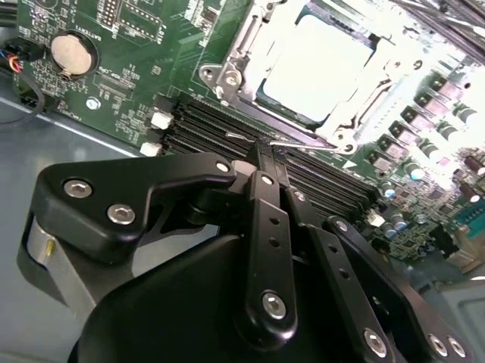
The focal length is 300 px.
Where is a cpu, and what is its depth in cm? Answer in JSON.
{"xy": [314, 63], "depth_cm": 14.9}
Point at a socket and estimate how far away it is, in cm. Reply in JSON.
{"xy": [228, 72], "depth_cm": 15.5}
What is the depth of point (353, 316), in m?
0.068
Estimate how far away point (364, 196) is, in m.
0.200
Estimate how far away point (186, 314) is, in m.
0.061
